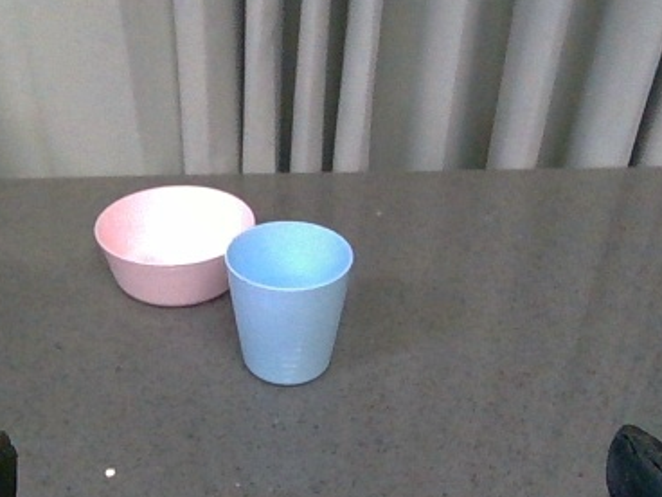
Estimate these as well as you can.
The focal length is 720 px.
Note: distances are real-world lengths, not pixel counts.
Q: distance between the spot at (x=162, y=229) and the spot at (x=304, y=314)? Approx. 21.4 cm
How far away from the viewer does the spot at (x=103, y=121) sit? Approx. 68.5 cm
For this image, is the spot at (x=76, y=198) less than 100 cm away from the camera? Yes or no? Yes
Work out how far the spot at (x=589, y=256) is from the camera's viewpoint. Approx. 60.8 cm
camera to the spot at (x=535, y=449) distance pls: Approx. 41.4 cm
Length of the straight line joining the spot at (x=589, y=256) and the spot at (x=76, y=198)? Approx. 45.6 cm
